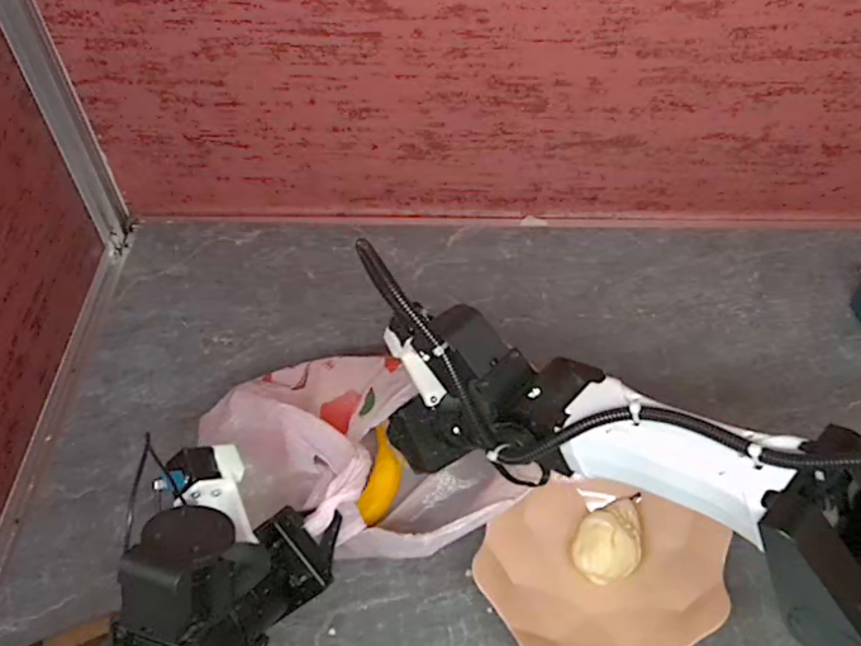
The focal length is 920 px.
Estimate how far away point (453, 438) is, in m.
0.811
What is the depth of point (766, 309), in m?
1.156
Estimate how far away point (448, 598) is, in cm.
91.0
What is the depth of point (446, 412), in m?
0.814
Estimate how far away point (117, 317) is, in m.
1.148
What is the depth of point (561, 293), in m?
1.169
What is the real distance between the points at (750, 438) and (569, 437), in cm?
13.1
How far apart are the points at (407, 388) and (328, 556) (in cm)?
18.2
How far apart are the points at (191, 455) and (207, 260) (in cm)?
56.2
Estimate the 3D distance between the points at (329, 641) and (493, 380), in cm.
34.3
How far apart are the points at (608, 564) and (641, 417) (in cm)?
29.5
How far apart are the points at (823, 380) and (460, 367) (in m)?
0.545
